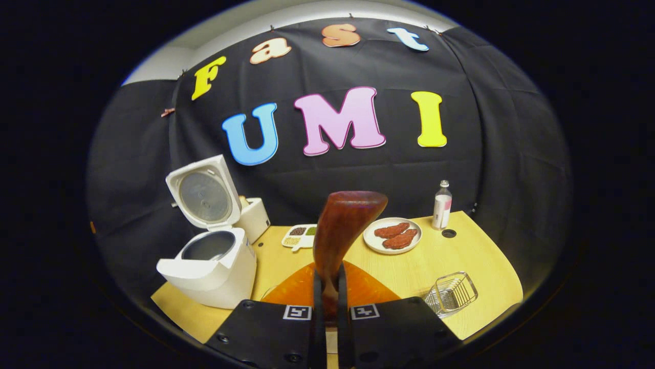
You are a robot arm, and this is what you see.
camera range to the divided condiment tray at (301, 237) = 619 mm.
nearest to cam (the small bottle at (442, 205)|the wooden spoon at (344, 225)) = The wooden spoon.
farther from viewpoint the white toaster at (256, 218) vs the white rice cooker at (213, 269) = The white toaster.
